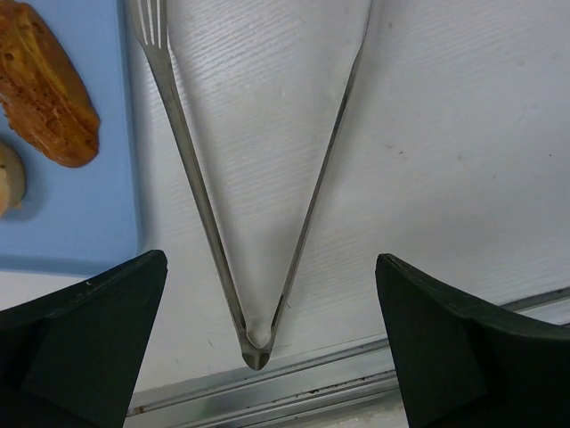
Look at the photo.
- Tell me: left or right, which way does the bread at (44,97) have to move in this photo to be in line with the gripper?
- right
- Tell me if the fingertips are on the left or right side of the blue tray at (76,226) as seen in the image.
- right
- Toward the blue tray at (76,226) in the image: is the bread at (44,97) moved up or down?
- down
